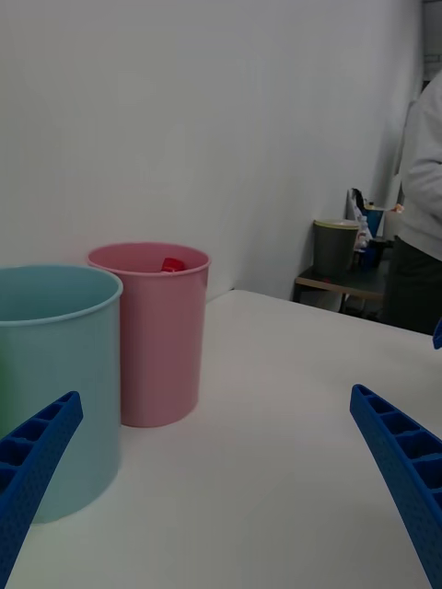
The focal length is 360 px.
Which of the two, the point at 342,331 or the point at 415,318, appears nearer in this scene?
the point at 342,331

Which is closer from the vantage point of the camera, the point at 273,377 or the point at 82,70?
the point at 82,70

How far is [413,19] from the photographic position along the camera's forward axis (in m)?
2.93

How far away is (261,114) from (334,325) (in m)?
0.59

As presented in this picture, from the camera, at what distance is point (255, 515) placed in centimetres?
38.1

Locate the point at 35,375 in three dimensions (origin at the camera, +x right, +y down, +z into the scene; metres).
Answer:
(-0.152, 0.065, 0.296)

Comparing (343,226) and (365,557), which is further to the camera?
(343,226)

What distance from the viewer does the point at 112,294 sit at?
1.285 ft

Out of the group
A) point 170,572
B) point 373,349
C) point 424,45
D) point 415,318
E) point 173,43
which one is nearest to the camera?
point 170,572

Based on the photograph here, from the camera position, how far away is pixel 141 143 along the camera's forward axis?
0.60 m

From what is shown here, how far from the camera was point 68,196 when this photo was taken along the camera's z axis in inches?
19.71

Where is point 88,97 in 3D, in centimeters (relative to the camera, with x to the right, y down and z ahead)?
(-18.0, -27.4, 49.3)

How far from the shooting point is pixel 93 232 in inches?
21.83

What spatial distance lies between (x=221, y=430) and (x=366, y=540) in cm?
21.2

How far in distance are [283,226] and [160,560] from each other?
1138 mm

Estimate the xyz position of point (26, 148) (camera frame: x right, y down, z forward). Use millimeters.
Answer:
(-234, -179, 434)

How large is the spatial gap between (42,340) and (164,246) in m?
0.30

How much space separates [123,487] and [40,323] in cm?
23.1

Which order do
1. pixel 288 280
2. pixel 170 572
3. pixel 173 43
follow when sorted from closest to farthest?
1. pixel 170 572
2. pixel 173 43
3. pixel 288 280

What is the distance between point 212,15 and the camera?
0.69 m

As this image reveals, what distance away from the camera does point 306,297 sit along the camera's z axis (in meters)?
1.72

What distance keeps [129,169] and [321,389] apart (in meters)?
0.48

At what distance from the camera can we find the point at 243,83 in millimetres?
845
